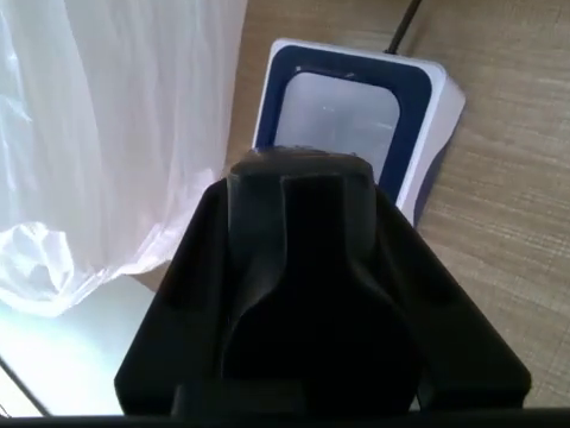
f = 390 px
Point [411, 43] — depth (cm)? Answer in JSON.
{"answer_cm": 24.3}
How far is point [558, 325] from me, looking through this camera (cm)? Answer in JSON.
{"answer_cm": 20.9}
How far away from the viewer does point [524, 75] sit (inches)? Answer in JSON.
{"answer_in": 8.5}
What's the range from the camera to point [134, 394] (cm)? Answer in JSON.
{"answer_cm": 6.2}
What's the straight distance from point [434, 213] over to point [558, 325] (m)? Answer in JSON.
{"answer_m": 0.083}
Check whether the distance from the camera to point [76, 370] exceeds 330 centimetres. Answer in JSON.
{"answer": false}
